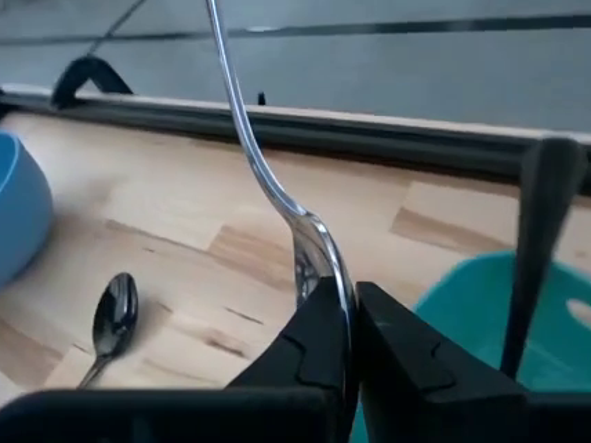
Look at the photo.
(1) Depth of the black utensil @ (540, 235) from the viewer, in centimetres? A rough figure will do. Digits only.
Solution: 16
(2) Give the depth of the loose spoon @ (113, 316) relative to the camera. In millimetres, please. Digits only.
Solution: 284
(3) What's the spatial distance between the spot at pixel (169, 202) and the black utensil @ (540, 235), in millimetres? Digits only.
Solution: 274
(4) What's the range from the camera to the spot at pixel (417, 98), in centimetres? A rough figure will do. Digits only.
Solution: 164
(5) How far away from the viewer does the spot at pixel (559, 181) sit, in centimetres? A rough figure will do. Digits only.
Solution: 16
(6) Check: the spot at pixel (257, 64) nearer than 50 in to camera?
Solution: nope
